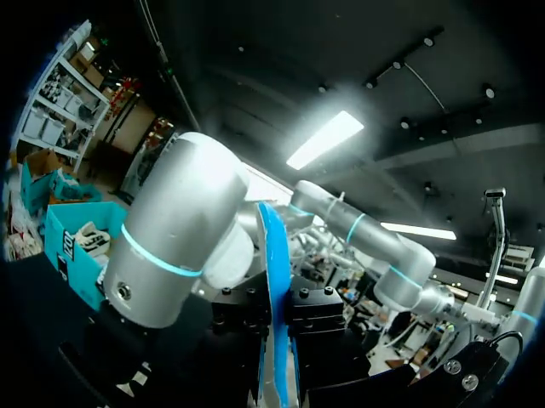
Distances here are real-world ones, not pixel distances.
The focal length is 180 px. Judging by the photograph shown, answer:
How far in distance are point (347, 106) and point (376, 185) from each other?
1.75 m

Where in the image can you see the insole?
(275,290)

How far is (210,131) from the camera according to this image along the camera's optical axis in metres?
4.12

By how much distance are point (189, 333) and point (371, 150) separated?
295.0 cm

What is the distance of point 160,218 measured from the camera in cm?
11.9

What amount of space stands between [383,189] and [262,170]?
2825 millimetres

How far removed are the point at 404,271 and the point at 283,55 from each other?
2493mm

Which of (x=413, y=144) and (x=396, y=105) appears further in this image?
(x=413, y=144)

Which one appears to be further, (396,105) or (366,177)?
(366,177)

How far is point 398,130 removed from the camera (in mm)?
1765

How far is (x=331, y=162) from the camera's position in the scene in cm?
331.7

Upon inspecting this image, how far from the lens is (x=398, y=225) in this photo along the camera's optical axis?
11.472ft

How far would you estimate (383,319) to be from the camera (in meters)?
1.71

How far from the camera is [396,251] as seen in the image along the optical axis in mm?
387

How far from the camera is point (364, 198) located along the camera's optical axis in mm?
3744

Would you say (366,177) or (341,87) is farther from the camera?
(366,177)

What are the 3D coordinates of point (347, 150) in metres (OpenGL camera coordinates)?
(1.174, 0.978, -2.733)

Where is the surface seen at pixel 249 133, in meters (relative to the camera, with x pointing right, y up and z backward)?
(-0.665, 1.758, -3.944)
